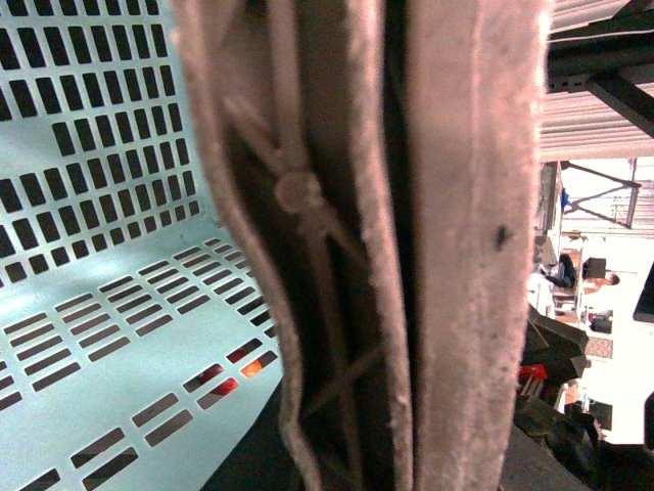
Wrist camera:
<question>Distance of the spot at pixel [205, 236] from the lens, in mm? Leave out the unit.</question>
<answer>271</answer>
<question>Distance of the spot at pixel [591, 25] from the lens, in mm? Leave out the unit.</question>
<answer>640</answer>
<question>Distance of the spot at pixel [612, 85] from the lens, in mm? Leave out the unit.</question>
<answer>613</answer>
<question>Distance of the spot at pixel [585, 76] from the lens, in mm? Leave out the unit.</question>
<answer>636</answer>
